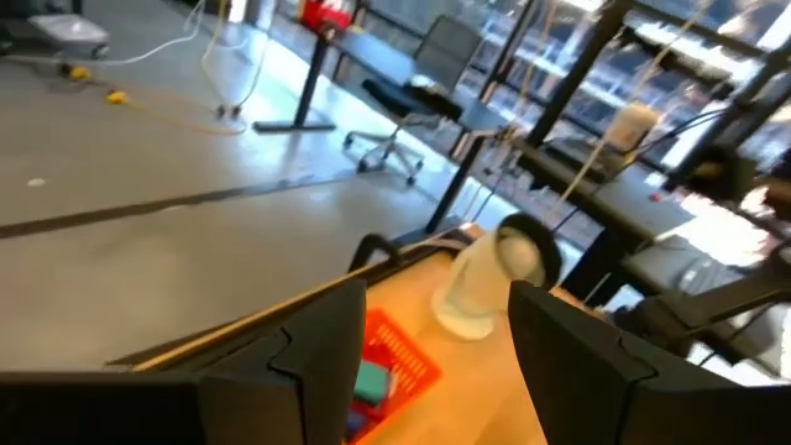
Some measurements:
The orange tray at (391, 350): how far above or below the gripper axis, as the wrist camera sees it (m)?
down: 0.246m
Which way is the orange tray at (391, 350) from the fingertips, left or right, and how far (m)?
left: 0.021m
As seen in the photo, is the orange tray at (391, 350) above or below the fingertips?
below
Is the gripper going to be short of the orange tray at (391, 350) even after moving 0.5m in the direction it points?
no
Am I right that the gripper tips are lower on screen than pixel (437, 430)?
no
